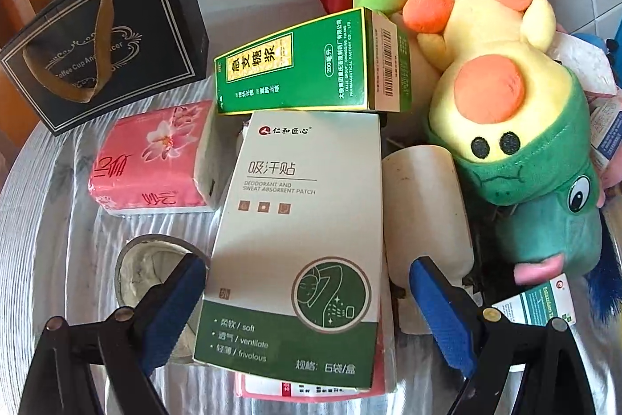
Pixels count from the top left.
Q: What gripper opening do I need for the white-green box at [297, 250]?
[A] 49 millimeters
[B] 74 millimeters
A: B
